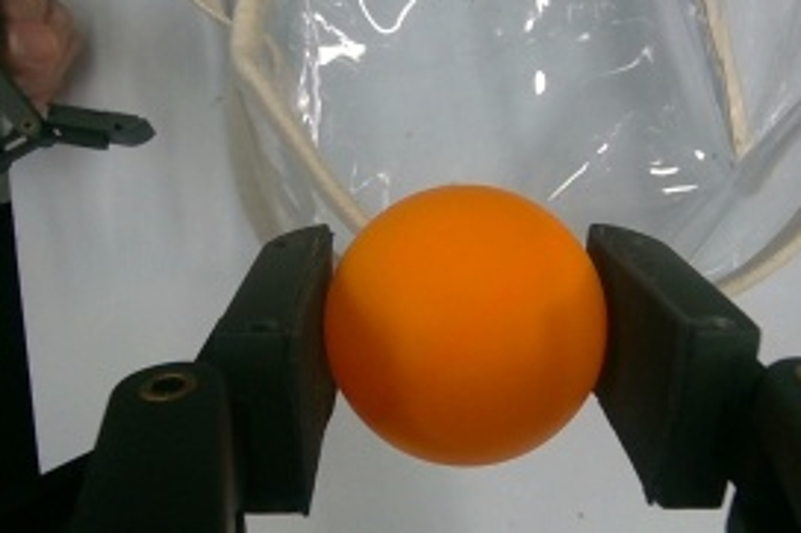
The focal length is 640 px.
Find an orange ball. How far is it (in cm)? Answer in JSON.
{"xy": [463, 310], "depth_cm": 8.8}
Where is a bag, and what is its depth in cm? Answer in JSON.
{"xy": [669, 83], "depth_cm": 33.0}
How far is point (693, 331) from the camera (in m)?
0.07
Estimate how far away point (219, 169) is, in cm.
35.4
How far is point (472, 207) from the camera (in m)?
0.10
